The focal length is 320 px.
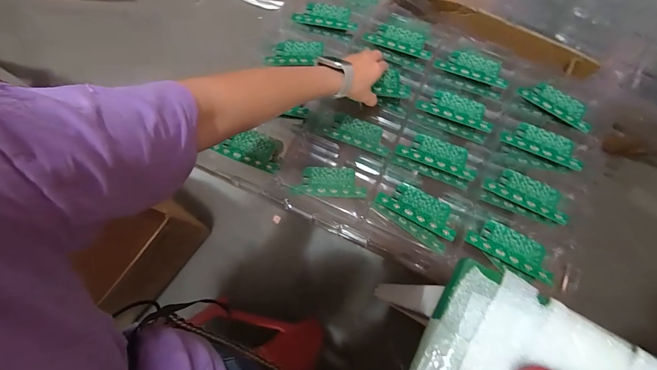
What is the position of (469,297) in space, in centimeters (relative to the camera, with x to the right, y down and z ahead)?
(9.9, 7.9, 22.3)

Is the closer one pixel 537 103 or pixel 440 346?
pixel 440 346

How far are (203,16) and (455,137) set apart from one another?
3.984 ft

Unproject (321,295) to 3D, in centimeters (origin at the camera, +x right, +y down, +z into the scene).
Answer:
(-2.2, 35.2, 101.0)

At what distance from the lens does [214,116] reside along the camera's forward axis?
0.326m

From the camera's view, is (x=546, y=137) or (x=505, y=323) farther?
(x=546, y=137)

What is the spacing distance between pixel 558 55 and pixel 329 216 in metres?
0.612

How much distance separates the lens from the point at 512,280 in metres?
0.222

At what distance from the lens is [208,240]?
103.3 cm

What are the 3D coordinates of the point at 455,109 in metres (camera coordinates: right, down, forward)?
(0.233, -0.139, 0.583)

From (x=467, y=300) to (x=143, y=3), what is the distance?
170.3cm

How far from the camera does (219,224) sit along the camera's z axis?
1045 millimetres

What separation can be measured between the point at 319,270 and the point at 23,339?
0.892 metres

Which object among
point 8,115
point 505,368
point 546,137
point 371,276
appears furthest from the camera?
point 371,276

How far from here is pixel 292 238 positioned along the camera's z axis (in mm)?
1058

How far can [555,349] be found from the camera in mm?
206

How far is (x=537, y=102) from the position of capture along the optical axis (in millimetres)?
591

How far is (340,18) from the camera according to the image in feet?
2.132

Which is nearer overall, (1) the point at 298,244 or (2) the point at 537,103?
(2) the point at 537,103

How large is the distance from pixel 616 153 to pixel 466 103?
85.1 cm

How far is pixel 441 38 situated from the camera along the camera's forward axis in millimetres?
643

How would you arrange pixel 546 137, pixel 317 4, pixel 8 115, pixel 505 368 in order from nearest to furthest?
1. pixel 8 115
2. pixel 505 368
3. pixel 546 137
4. pixel 317 4

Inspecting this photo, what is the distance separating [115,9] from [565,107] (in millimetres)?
1675
